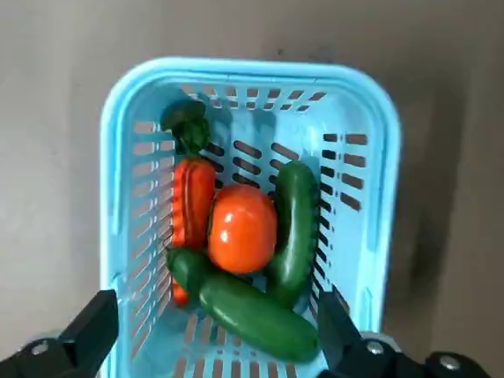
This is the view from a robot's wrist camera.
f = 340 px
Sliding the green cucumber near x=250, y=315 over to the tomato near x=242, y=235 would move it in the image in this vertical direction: up.
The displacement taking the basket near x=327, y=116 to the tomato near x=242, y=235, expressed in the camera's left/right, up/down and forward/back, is 0.08 metres left, 0.11 metres down and 0.01 metres forward.
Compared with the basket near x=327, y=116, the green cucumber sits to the left in the photo.
